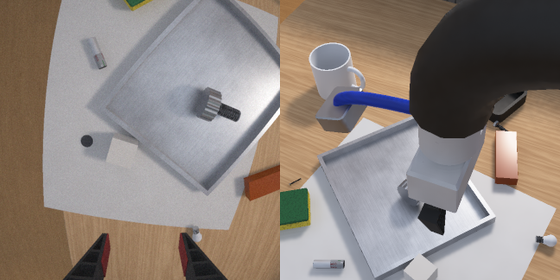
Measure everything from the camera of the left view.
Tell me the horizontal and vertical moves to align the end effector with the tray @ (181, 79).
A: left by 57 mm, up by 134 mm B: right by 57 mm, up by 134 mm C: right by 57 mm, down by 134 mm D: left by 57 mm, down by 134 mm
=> B: right by 57 mm, up by 134 mm
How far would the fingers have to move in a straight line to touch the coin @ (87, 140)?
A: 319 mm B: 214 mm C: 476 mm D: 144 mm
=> B: 214 mm
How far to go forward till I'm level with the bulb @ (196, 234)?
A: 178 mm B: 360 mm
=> A: 178 mm
